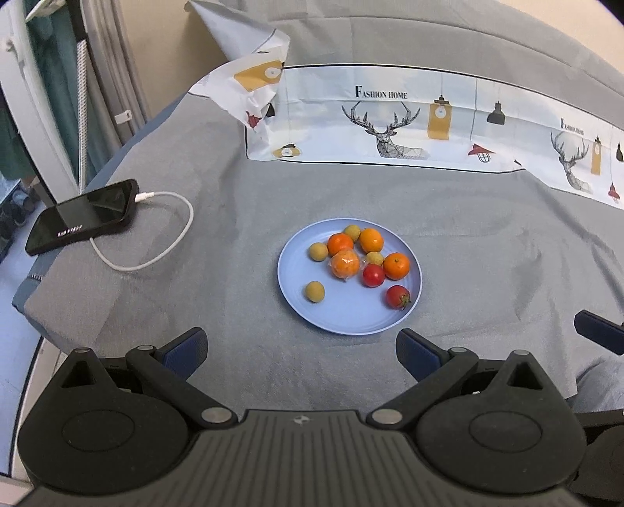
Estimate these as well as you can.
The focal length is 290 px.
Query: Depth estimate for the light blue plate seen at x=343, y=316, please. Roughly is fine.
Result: In this image, the depth of the light blue plate seen at x=343, y=316 is roughly 14 inches.
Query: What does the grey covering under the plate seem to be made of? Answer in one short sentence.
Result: It seems to be made of fabric.
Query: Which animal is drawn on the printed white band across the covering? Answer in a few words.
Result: A deer with antlers
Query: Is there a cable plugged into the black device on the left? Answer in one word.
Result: Yes
